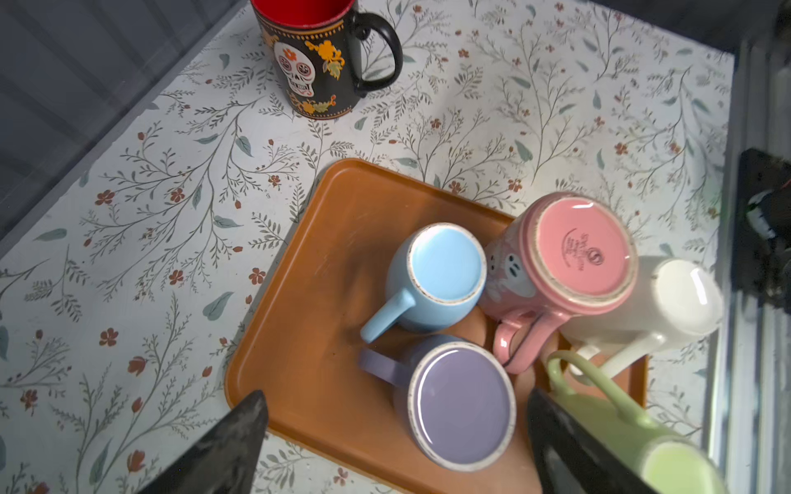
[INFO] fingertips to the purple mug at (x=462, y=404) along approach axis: 6 cm
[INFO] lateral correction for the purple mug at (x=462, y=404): right
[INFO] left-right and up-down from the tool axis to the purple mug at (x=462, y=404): 5 cm right, then 9 cm down
